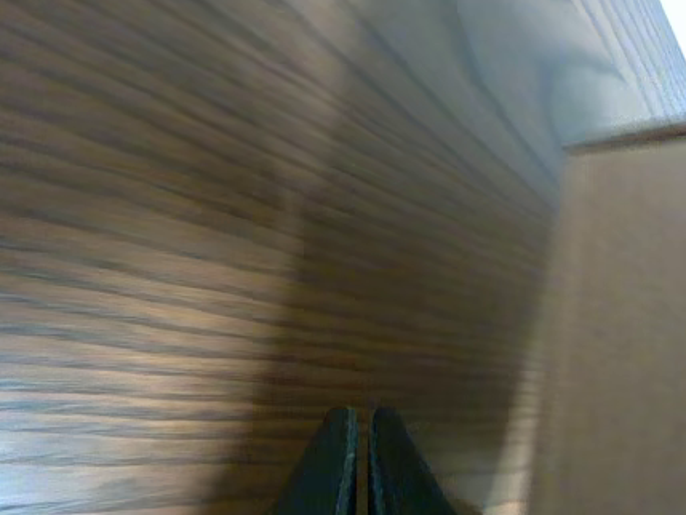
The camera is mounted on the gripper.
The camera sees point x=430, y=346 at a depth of 0.21 meters.
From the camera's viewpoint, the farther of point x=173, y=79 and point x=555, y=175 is point x=555, y=175.
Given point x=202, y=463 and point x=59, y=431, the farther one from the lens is point x=202, y=463.
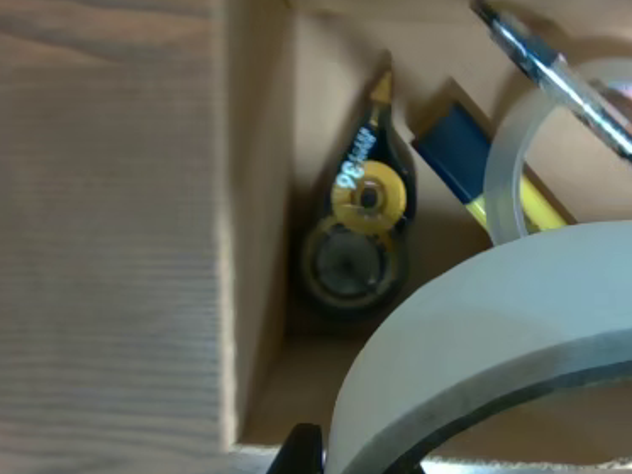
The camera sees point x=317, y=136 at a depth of 0.23 meters.
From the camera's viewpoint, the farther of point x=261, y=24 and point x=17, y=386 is point x=17, y=386.
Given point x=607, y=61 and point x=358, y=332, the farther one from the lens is point x=358, y=332.
